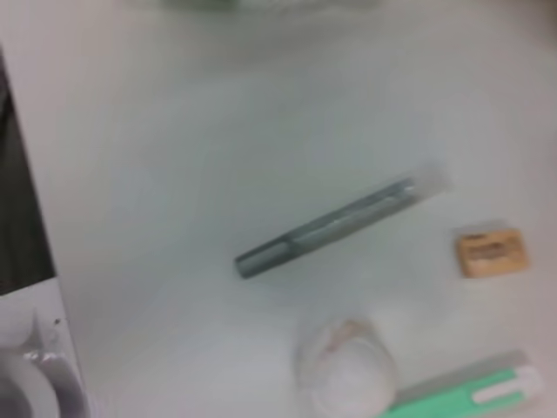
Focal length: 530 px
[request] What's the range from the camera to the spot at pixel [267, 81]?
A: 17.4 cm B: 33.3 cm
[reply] B
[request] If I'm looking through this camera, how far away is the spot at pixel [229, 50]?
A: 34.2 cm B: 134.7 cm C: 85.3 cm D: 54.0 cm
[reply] A
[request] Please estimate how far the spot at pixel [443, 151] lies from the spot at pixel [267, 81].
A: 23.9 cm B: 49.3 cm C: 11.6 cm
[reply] C
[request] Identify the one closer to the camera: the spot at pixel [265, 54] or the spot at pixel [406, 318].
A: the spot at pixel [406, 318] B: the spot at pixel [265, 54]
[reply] A
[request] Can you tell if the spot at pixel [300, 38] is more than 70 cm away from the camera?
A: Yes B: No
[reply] B
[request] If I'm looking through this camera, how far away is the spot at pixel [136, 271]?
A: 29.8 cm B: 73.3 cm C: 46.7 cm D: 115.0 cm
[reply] A
